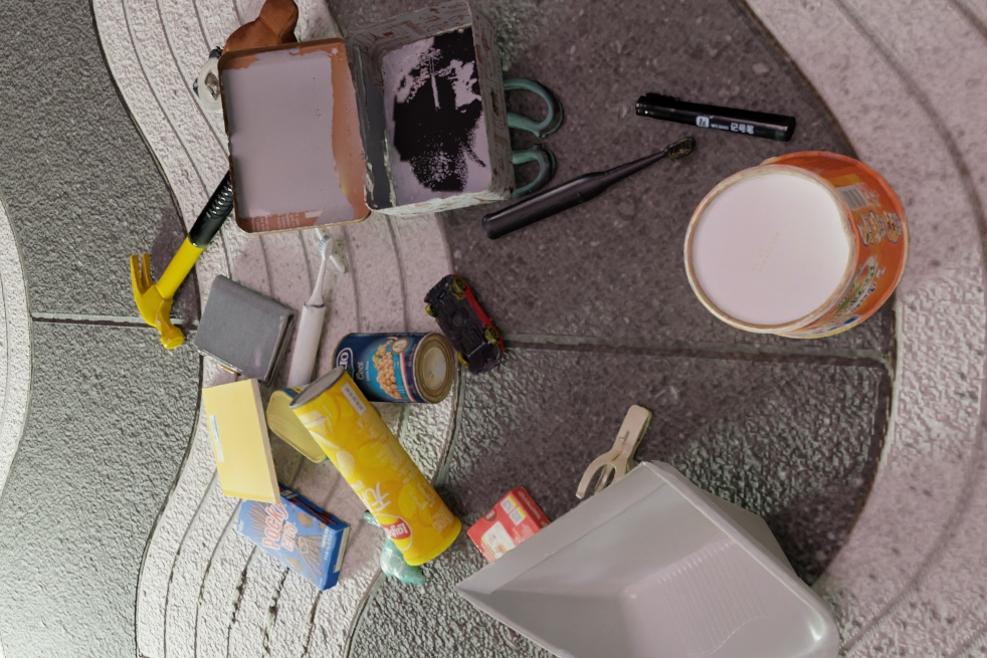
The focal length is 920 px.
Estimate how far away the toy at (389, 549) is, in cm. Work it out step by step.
Opposite edges: (362, 515), (424, 583)
True size ~ 10.3 cm
Apparent size = sqrt((424 - 362)**2 + (583 - 515)**2) = 92 px
Distance from the camera = focal length * true size / apparent size = 920 * 10.3 / 92 = 103.0 cm
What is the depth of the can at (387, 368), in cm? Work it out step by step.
Opposite edges: (332, 365), (456, 365)
True size ~ 13.0 cm
Apparent size = 456 - 332 = 124 px
Distance from the camera = focal length * true size / apparent size = 920 * 13.0 / 124 = 96.5 cm
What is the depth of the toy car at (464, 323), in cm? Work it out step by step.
Opposite edges: (437, 282), (494, 367)
True size ~ 10.4 cm
Apparent size = sqrt((494 - 437)**2 + (367 - 282)**2) = 102 px
Distance from the camera = focal length * true size / apparent size = 920 * 10.4 / 102 = 93.8 cm
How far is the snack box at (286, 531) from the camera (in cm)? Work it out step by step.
Opposite edges: (241, 501), (340, 569)
True size ~ 14.7 cm
Apparent size = sqrt((340 - 241)**2 + (569 - 501)**2) = 120 px
Distance from the camera = focal length * true size / apparent size = 920 * 14.7 / 120 = 112.7 cm
